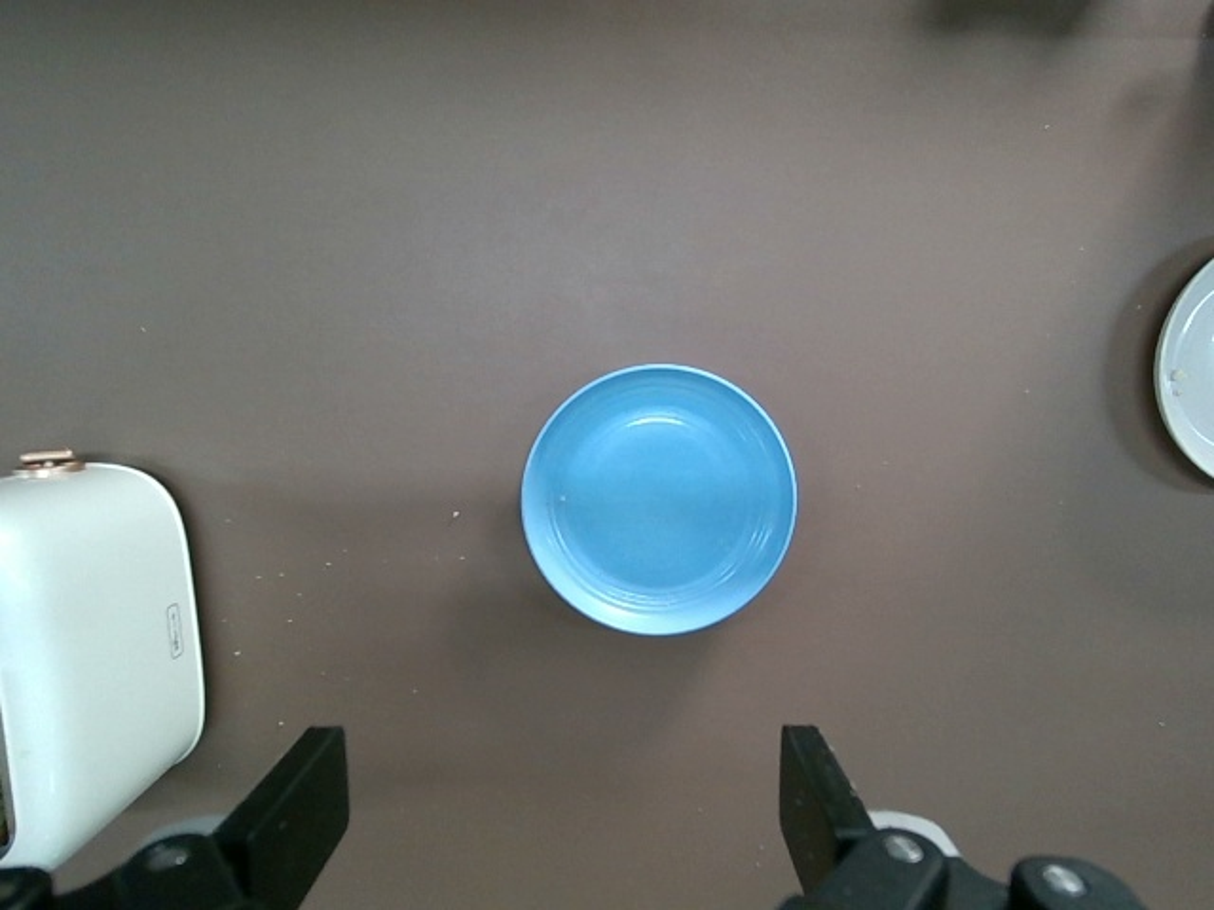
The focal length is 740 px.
If the white toaster slid sideways at a constant speed, which way, left or right, would get it out of the photo later?
right
Someone directly in front of the camera, looking back at it, wants to face the white toaster. Should they turn left or right?
right
